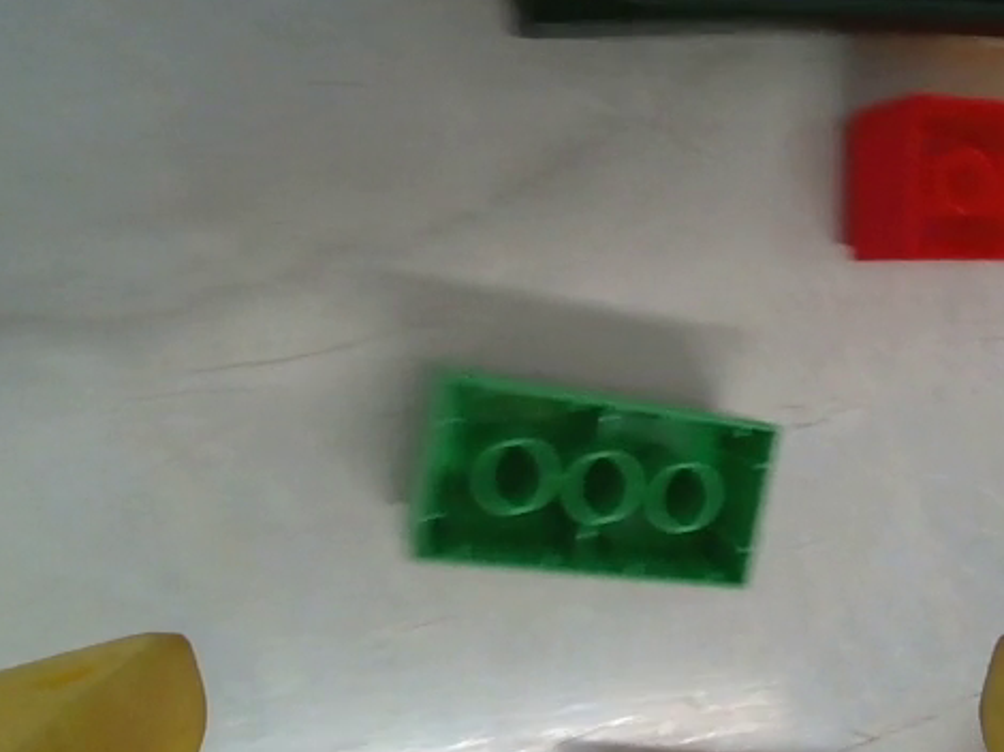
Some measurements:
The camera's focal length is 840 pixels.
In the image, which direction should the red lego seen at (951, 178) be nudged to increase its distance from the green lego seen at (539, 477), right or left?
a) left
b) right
b
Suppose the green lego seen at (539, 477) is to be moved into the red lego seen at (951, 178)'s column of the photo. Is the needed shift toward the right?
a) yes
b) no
a
